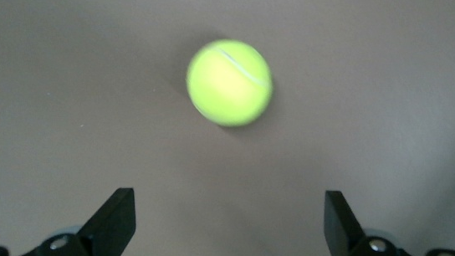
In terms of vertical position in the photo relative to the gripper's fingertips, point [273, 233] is further down.
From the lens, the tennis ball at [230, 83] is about 24.6 cm away.
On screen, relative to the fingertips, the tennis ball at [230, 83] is higher.
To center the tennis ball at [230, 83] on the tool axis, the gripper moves 0.6 cm left and 4.7 cm up.
